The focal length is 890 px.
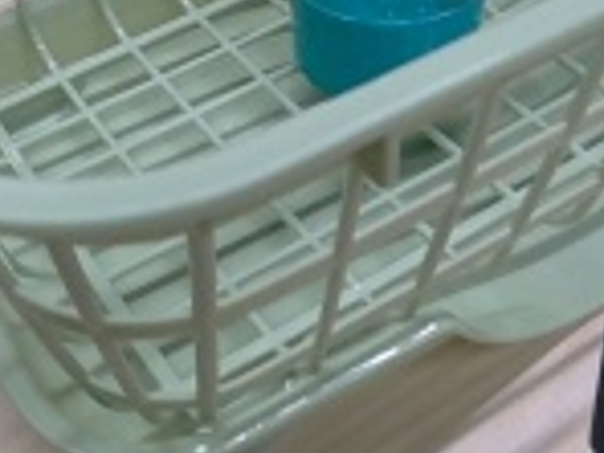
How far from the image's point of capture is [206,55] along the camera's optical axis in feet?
1.101

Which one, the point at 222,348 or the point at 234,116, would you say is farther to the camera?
the point at 234,116

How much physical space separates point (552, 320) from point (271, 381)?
106 mm

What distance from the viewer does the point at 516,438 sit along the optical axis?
0.878 feet

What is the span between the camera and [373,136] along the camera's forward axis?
0.447 feet

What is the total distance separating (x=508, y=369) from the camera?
0.927 ft

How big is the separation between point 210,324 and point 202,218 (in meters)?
0.046

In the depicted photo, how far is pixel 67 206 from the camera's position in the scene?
125 millimetres

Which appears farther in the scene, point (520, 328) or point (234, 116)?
point (234, 116)

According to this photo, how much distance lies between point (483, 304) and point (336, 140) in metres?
0.160

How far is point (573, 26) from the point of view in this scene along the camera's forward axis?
0.488 ft

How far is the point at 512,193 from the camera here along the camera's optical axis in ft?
0.976

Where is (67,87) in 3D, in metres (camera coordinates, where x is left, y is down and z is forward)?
(0.087, -0.051, 0.323)

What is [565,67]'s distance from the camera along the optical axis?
1.075 feet

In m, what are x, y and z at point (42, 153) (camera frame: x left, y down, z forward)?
(0.093, -0.026, 0.309)

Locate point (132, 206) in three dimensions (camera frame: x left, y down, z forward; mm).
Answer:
(24, -3, 124)

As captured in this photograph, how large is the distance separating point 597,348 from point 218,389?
142mm

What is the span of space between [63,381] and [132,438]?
0.085 ft

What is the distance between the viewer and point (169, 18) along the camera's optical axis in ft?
1.154

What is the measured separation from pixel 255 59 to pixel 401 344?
14.7cm
